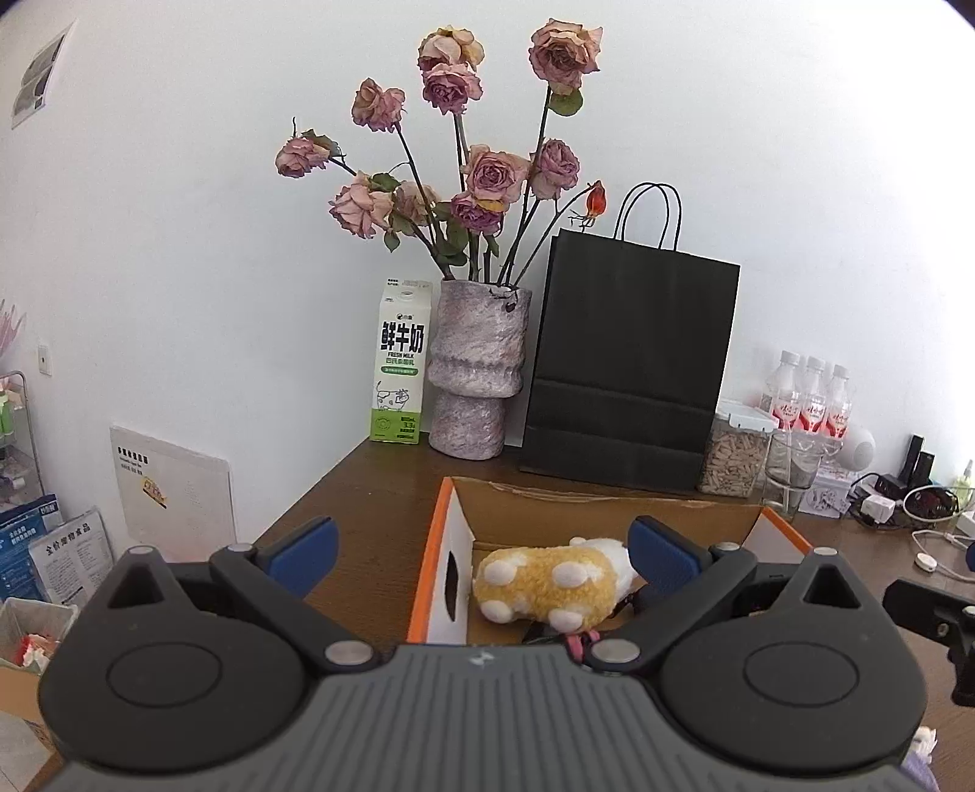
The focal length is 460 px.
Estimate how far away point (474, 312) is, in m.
0.563
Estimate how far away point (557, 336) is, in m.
0.571
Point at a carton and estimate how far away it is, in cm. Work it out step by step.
Position in the image: (400, 366)
Edge pixels: (394, 442), (406, 280)
Span in the image = sqrt((406 - 394)^2 + (442 - 280)^2) = 162 px
True span: about 23.1 cm
Distance = focal length * true span / span in the image = 460 * 23.1 / 162 = 65.6 cm
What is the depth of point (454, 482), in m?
0.393
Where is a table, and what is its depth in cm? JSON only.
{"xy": [372, 512], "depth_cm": 45.2}
